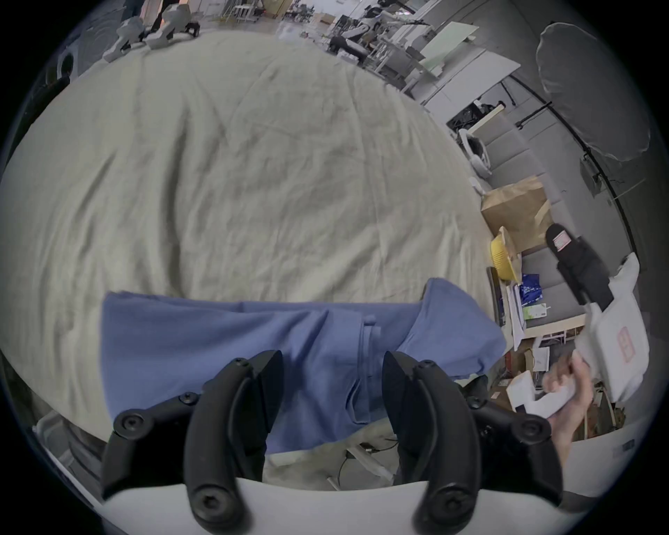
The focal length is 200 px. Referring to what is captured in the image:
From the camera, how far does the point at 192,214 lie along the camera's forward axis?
0.471 feet

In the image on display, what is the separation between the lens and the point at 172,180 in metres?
0.138

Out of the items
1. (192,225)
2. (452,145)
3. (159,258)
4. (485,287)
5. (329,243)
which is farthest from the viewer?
(452,145)

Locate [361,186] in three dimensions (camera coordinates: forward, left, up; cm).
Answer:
(25.7, -3.8, 11.3)

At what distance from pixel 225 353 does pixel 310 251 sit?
118 millimetres

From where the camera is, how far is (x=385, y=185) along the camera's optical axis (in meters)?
0.285

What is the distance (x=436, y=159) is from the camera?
46.6 cm

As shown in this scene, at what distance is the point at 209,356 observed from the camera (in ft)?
0.346

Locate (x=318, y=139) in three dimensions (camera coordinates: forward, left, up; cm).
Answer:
(24.8, 2.3, 18.8)

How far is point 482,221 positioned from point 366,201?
52.0 centimetres

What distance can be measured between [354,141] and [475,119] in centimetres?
403.7

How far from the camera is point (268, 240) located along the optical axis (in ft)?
0.569

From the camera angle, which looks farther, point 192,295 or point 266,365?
point 192,295

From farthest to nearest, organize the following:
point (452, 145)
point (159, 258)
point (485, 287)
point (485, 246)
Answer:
1. point (452, 145)
2. point (485, 246)
3. point (485, 287)
4. point (159, 258)

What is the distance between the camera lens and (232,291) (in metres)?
0.147

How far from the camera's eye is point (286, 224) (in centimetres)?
18.6

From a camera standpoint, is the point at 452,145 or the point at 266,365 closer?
the point at 266,365

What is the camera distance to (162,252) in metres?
0.123

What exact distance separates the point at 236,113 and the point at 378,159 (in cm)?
23.7

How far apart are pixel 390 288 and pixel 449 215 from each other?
279mm

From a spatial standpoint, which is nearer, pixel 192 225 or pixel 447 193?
pixel 192 225

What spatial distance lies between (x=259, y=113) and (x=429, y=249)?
332 mm

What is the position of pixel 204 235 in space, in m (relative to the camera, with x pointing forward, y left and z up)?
(0.145, 0.112, 0.029)
